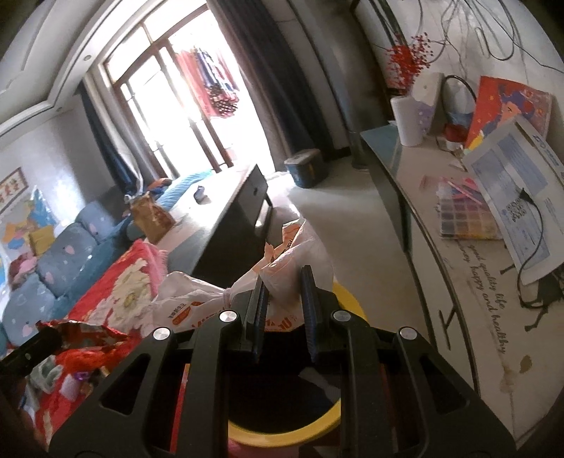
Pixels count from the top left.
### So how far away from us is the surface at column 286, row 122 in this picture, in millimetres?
1771mm.

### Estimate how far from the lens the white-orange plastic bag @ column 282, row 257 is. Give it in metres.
0.114m.

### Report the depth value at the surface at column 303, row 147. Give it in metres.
1.875m.

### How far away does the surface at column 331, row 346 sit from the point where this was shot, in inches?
2.6in.

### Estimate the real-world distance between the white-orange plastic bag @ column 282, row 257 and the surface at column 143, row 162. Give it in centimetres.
299.8cm.

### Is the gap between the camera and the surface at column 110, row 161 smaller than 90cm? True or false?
False.

